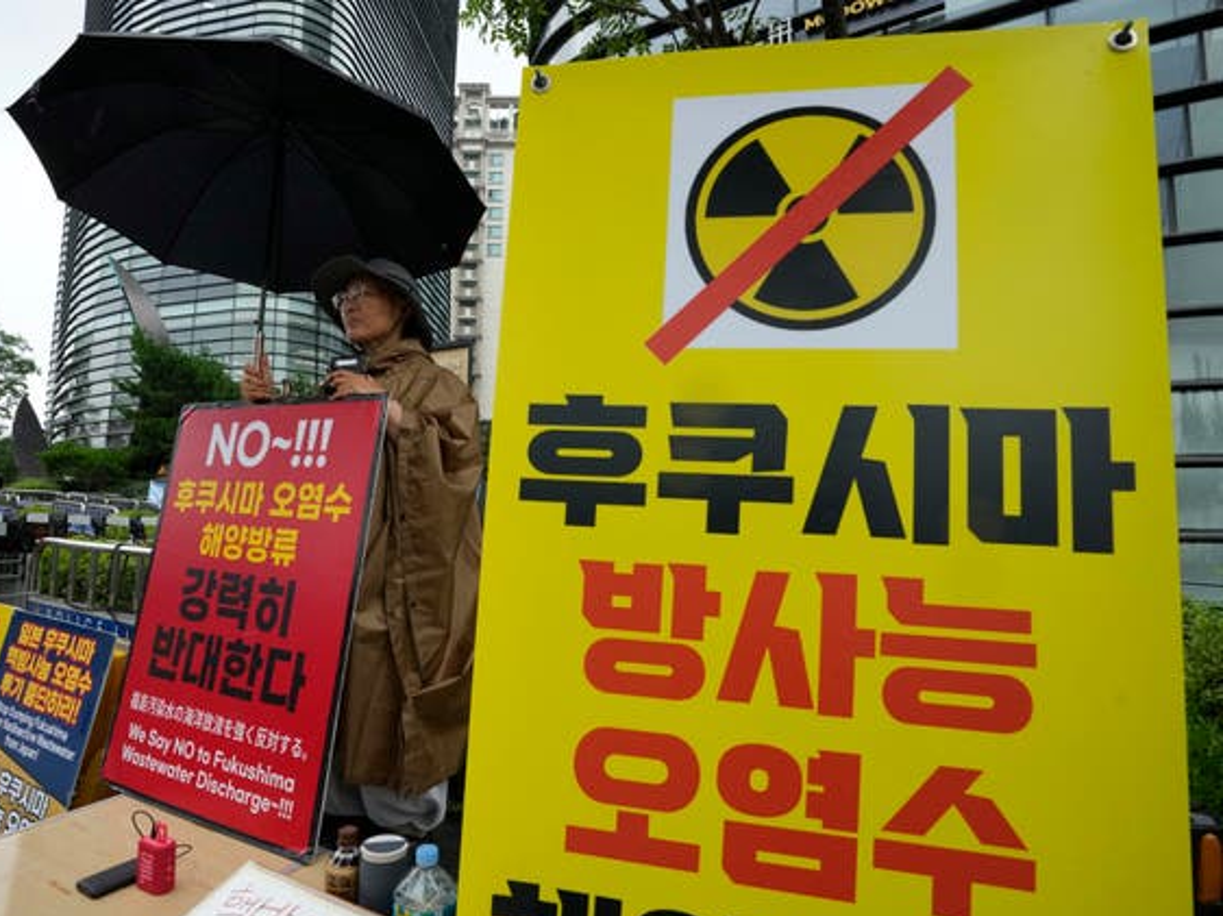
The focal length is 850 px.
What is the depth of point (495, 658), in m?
1.039
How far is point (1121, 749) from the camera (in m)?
0.917
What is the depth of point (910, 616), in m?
0.967
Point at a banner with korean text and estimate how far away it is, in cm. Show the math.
Pixel: (249, 616)
Opposite edges: (209, 821), (297, 403)
Span in the image = sqrt((297 - 209)^2 + (821 - 403)^2) = 427 px
True span ≈ 86.6 cm
Depth = focal length * true span / span in the image = 850 * 86.6 / 427 = 172.4 cm
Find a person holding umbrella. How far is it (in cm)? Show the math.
Pixel: (403, 555)
Opposite edges: (386, 260), (412, 834)
Span in the image = sqrt((412 - 386)^2 + (834 - 260)^2) = 575 px
True span ≈ 127.4 cm
Depth = focal length * true span / span in the image = 850 * 127.4 / 575 = 188.3 cm
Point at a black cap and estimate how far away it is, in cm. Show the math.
Pixel: (373, 270)
Opposite edges: (318, 268), (418, 305)
Span in the image = sqrt((418 - 318)^2 + (305 - 268)^2) = 107 px
True span ≈ 26.1 cm
Depth = focal length * true span / span in the image = 850 * 26.1 / 107 = 207.3 cm
